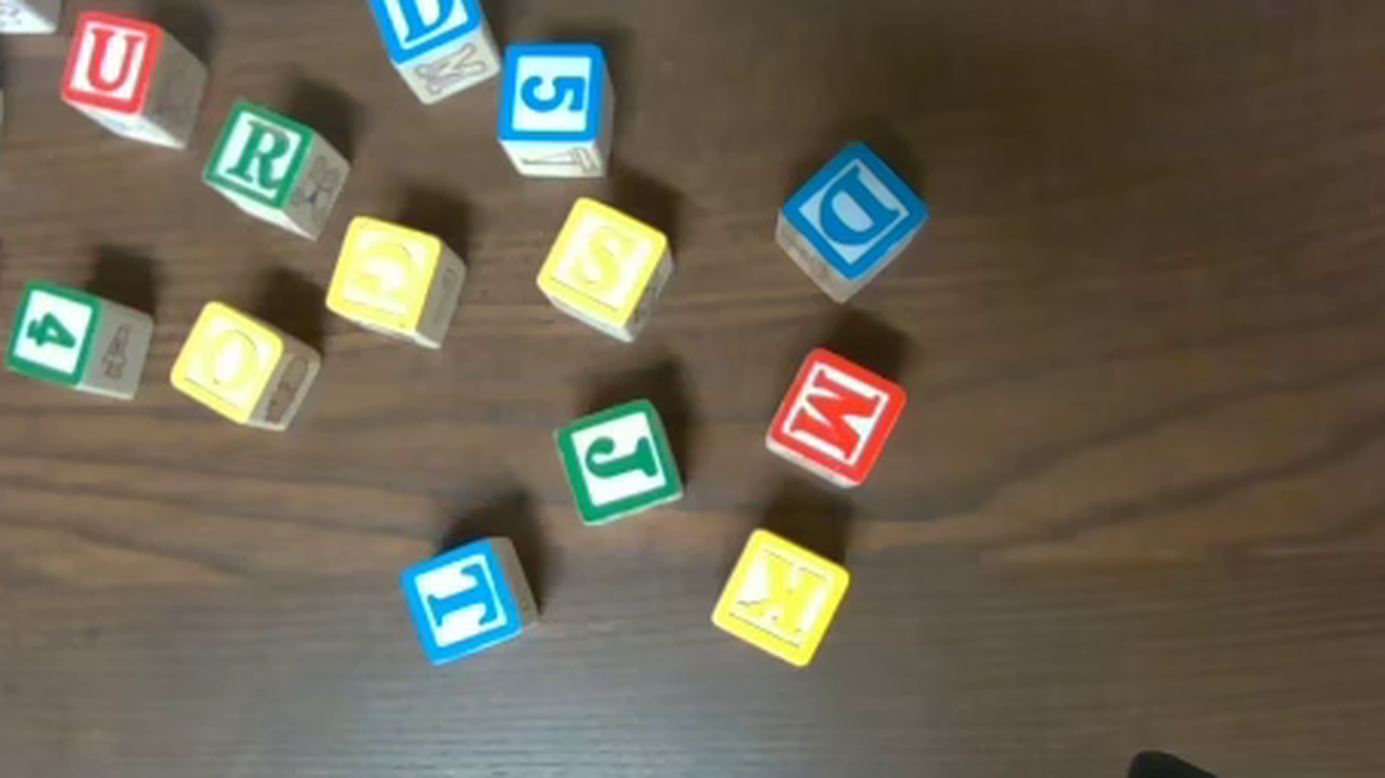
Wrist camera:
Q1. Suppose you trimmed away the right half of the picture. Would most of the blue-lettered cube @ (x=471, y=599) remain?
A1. yes

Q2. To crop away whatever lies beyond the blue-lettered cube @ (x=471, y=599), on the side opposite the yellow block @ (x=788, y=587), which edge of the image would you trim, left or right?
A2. left

